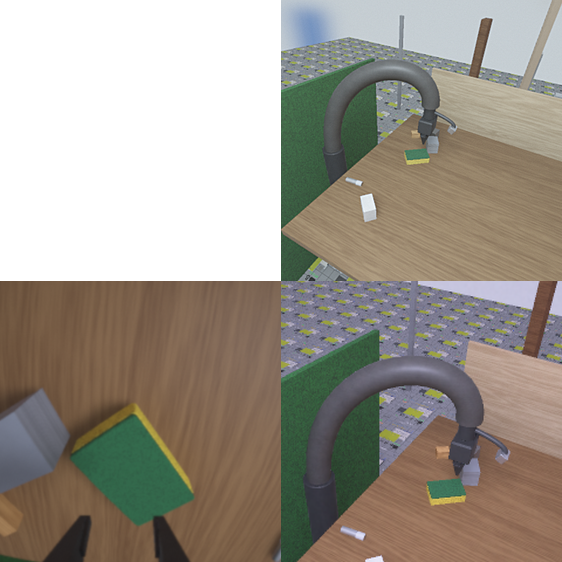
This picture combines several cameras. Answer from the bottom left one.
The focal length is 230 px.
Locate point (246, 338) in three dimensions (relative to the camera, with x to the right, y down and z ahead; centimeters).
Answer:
(8.9, -7.3, 17.7)

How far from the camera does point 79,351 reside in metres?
0.179

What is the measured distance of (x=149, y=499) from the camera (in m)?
0.202

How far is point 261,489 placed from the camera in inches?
9.61

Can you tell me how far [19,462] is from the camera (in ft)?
0.501

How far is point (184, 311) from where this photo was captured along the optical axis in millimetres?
169

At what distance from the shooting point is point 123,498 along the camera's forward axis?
20.0cm

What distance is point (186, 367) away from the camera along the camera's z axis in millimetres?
187

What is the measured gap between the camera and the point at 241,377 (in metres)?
0.191

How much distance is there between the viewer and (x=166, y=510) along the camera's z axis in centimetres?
20.8

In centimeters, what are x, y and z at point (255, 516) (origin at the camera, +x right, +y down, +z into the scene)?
(15.2, 12.1, 26.4)
